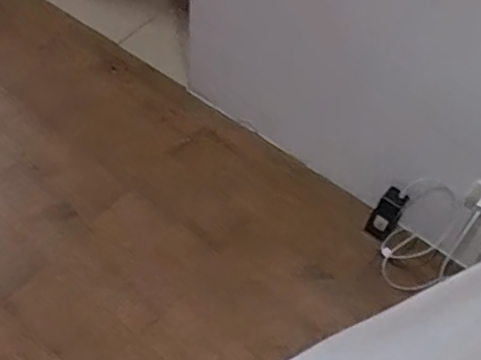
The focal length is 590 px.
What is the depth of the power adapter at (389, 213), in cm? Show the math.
Edges: (400, 191), (371, 235)
Physical span ≈ 13.1 cm
Span in the image = √((400 - 371)² + (235 - 191)²) = 53 px
Distance from the camera = focal length · physical span / span in the image = 590 · 13.1 / 53 = 145.8 cm
